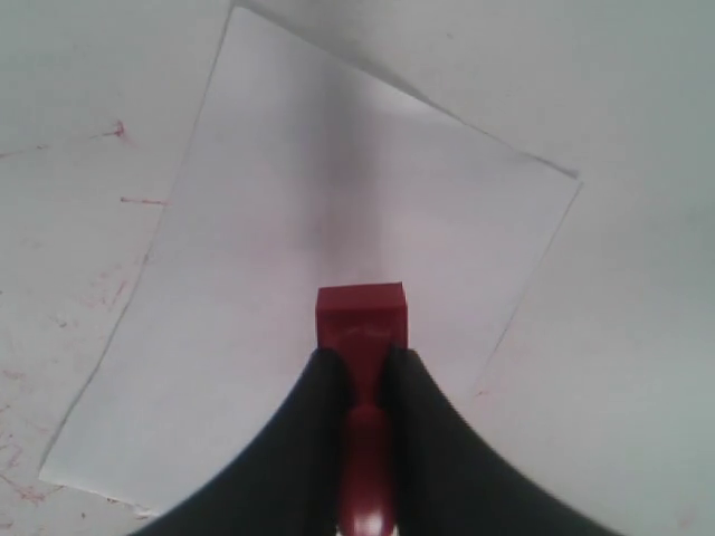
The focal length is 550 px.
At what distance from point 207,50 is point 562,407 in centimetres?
14.7

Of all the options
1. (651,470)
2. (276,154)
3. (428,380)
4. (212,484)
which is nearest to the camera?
(212,484)

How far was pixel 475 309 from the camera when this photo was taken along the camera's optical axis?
6.42 inches

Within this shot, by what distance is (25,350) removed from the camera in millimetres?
158

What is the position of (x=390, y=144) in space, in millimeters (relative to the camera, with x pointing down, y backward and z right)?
(-28, -155, 10)

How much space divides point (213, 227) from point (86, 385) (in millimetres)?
60

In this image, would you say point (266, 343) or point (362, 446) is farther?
point (266, 343)

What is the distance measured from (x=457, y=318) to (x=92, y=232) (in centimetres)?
10.7

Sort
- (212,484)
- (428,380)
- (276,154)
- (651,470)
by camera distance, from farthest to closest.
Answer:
(651,470)
(276,154)
(428,380)
(212,484)

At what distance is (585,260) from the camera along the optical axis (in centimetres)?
16.2

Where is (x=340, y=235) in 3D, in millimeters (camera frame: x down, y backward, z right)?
(-2, -158, -5)

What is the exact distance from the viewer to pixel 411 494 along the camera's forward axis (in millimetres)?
79

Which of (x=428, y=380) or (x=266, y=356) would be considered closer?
(x=428, y=380)

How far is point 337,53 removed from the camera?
0.493 ft

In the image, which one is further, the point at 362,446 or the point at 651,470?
the point at 651,470

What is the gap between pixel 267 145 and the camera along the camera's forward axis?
15.3 centimetres

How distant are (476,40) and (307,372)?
102mm

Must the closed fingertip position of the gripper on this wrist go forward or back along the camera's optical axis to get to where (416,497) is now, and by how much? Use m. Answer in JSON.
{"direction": "back", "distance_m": 0.047}

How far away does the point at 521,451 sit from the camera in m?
0.17

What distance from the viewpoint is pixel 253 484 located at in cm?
6.9

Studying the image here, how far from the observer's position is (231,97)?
15.1cm

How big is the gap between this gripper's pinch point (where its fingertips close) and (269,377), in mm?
52

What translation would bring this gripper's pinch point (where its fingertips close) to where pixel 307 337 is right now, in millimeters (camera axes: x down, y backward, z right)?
(-4, -42, -16)

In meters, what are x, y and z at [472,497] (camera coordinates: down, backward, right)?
(0.030, -0.066, 0.014)

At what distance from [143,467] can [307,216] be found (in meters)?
0.09

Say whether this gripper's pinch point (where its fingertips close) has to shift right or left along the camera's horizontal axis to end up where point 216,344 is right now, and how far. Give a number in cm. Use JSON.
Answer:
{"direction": "left", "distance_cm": 4.3}

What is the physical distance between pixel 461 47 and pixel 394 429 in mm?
104
